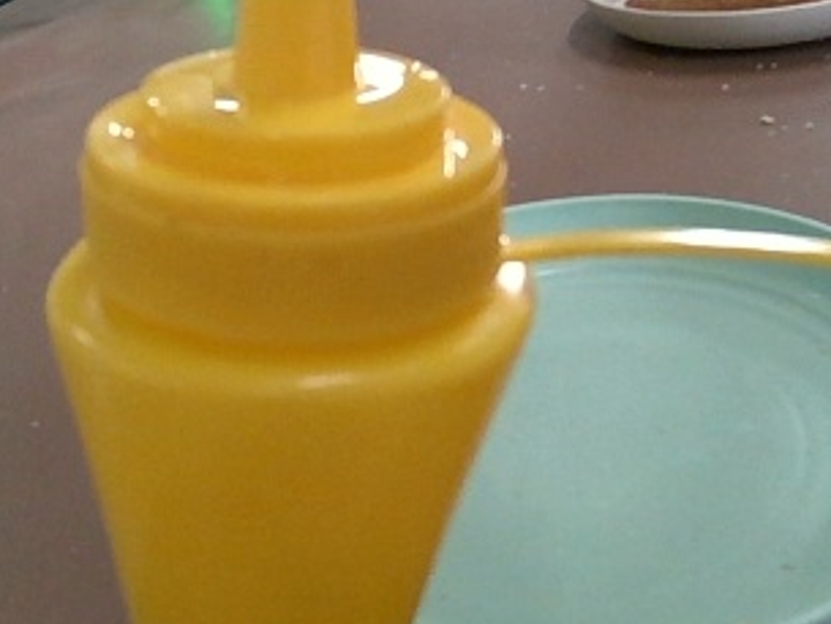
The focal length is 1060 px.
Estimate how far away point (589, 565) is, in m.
0.237
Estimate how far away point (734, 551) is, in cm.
23.1
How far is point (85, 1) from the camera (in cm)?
96.4
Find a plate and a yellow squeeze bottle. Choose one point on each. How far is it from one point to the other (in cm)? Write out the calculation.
Plate: at (737, 448), depth ≈ 26.3 cm
Yellow squeeze bottle: at (287, 306), depth ≈ 8.1 cm
Gap in the image plane ≈ 10.5 cm
Depth gap = 26.3 - 8.1 = 18.2 cm
Distance = √(gap in the image plane² + depth gap²) = √(10.5² + 18.2²) = 21.0 cm
